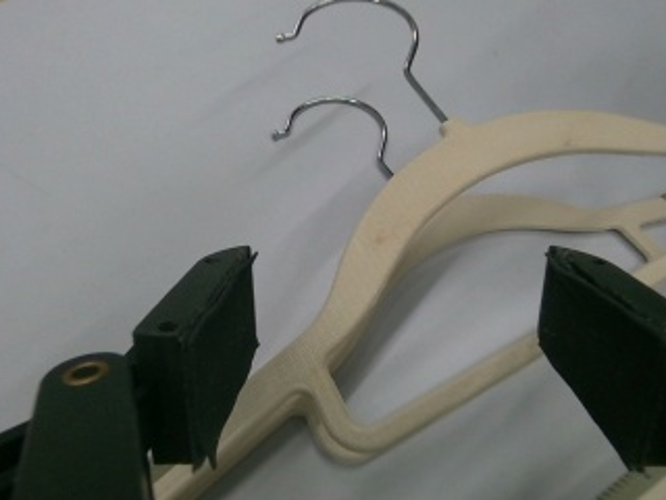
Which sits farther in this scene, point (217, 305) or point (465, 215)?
point (465, 215)

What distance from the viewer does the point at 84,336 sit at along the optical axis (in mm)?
153

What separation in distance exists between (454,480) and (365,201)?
0.352 ft

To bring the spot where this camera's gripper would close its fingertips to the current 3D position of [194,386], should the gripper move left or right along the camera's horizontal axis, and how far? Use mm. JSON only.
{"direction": "left", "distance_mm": 35}

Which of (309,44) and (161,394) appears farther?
(309,44)

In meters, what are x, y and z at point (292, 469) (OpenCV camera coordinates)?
(-0.012, 0.065, 0.133)

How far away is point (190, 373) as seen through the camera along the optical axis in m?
0.068

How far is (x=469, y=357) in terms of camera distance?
6.04 inches

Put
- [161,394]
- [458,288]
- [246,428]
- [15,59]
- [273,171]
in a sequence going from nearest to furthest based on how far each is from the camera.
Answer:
1. [161,394]
2. [246,428]
3. [458,288]
4. [273,171]
5. [15,59]

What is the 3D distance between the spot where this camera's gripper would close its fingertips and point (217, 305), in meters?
0.048

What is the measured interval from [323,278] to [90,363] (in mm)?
104

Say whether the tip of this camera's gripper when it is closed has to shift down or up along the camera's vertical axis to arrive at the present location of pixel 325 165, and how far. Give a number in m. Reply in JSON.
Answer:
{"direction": "up", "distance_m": 0.044}

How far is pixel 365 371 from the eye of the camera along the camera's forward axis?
15.0 cm

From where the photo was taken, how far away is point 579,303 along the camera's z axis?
86 mm

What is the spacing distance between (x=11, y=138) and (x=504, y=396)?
0.225 metres

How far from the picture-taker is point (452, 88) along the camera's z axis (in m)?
0.231

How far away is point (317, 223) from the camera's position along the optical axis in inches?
7.14

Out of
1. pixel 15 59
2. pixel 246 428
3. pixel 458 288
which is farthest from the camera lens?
pixel 15 59

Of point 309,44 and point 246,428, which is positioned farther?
point 309,44

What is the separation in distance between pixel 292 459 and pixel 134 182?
0.416ft

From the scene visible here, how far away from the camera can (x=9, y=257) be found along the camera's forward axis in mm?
168

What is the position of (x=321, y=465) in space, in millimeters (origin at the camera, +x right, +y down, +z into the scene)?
(-3, 64, 134)

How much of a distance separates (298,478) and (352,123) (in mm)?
151

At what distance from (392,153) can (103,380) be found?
0.536 ft

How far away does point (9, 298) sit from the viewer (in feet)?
0.523

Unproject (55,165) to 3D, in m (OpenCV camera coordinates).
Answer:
(-0.116, -0.035, 0.192)

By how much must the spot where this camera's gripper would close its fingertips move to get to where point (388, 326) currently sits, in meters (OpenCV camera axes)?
(0.006, 0.019, 0.045)
